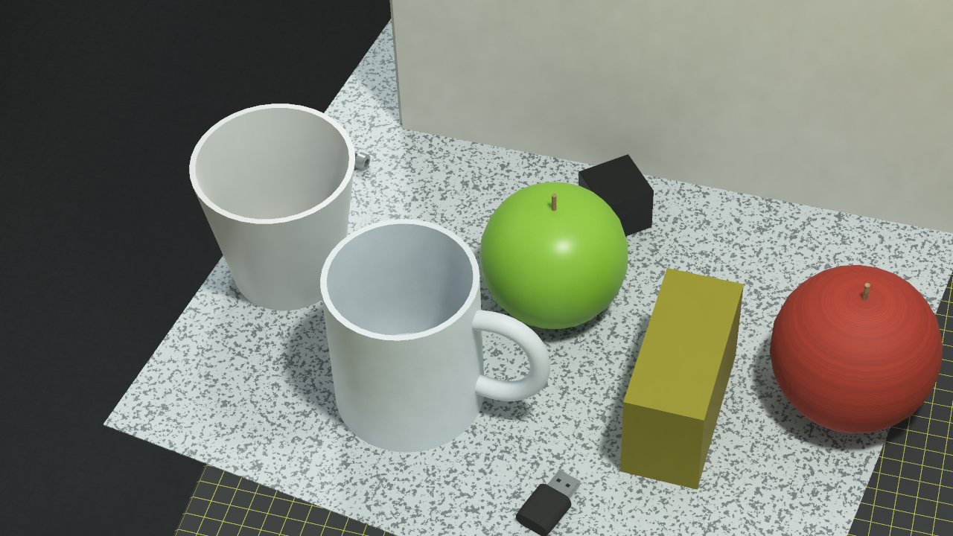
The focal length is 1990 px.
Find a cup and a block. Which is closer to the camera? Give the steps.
Cup: at (275, 183), depth ≈ 105.6 cm
Block: at (680, 378), depth ≈ 93.6 cm
Comparison: 93.6 < 105.6
Answer: block
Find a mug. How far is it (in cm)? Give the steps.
Pixel: (421, 368)
Edge pixels: (359, 229), (468, 427)
Apparent size = sqrt((468 - 359)^2 + (427 - 229)^2) = 226 px
True size ≈ 11.4 cm
Depth = focal length * true size / apparent size = 1990 * 11.4 / 226 = 100.4 cm
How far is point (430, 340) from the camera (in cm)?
92.0
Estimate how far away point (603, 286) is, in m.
0.99
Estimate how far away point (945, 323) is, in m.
1.02
